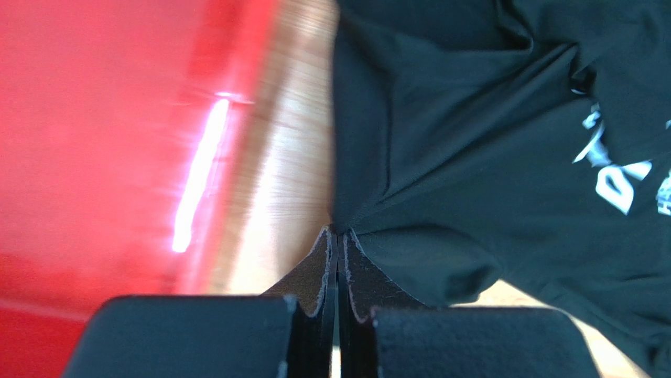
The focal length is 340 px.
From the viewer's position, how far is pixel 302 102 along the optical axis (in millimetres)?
260

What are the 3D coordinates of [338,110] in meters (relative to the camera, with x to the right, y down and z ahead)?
(-0.001, -0.061, 0.255)

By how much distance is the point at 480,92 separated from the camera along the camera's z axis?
0.831 ft

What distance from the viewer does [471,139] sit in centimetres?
25.9

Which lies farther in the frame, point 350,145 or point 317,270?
point 350,145

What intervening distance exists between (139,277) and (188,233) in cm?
5.5

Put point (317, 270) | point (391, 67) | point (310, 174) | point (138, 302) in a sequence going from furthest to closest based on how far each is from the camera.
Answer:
point (310, 174)
point (391, 67)
point (317, 270)
point (138, 302)

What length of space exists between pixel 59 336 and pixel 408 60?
341mm

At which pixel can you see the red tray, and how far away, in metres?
(95,157), 0.249 metres

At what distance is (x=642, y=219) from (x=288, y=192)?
306 mm

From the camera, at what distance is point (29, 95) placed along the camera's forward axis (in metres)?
0.235

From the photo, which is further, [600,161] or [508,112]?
[600,161]

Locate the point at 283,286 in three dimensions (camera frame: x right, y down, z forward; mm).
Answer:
(-14, 23, 83)

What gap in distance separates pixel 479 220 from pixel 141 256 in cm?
27.5

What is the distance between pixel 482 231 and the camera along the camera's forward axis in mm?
282

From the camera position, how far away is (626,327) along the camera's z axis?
1.027 feet

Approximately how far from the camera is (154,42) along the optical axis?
238mm

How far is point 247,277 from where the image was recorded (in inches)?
11.20

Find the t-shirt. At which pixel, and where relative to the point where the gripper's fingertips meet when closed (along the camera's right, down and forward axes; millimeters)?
(472, 157), offset (102, -45, 110)
